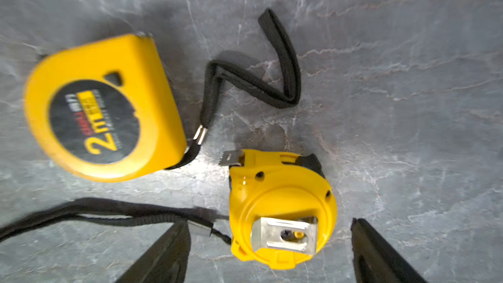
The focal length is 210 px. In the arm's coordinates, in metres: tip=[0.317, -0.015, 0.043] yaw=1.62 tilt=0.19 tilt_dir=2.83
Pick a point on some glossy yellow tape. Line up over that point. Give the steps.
Glossy yellow tape: at (281, 197)
Going straight down, the gripper lands at: (268, 222)
Gap right in the image ≈ 0.007 m
Gap up in the image ≈ 0.013 m
Image right, in the arm's axes = (cos(yaw), sin(yaw)) = (cos(1.62), sin(1.62)) = (-0.049, 0.999)
Image up, in the arm's axes = (-sin(yaw), cos(yaw)) = (-0.999, -0.049)
Move = gap right * image right + gap up * image up = 0.007 * (-0.049, 0.999) + 0.013 * (-0.999, -0.049) = (-0.013, 0.006) m
New position = tip + move = (0.317, -0.015) + (-0.013, 0.006) = (0.304, -0.009) m
Length of the move = sqrt((-0.013)^2 + 0.006^2) = 0.014 m
Lined up before moving (within 0.02 m)? 0.014 < 0.02, so yes
